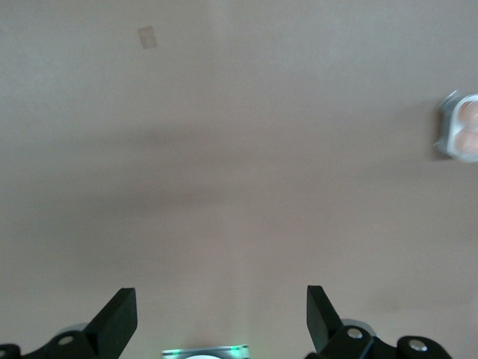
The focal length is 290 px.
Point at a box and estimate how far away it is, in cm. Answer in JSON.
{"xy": [457, 127], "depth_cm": 46.7}
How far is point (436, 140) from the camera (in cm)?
50.3
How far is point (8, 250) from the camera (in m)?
0.558
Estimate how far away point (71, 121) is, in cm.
47.9
